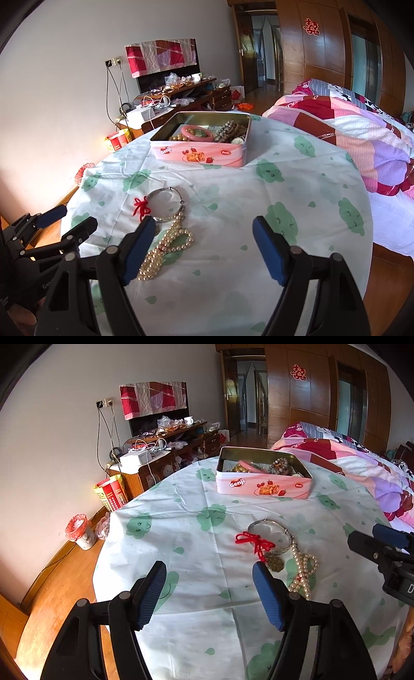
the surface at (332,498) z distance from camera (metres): 0.28
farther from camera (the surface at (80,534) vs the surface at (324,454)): surface at (80,534)
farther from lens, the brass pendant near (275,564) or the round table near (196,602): brass pendant
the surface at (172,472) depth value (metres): 1.41
